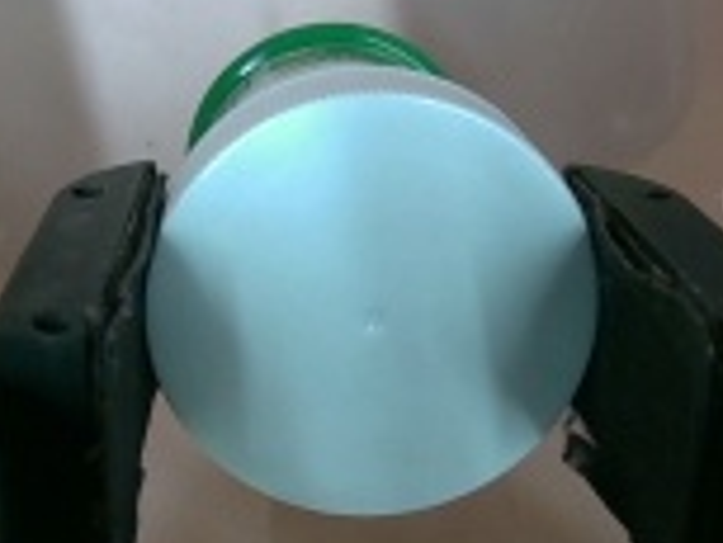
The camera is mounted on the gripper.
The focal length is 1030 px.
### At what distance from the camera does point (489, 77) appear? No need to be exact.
approximately 18 centimetres

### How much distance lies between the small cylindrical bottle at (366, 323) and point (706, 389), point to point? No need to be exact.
approximately 3 centimetres

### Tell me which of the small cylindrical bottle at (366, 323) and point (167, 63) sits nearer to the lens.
the small cylindrical bottle at (366, 323)

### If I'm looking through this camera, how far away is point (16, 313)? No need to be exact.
approximately 7 centimetres

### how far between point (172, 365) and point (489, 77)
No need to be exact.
approximately 11 centimetres

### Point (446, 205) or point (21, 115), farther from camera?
point (21, 115)

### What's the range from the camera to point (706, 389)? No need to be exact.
approximately 8 centimetres

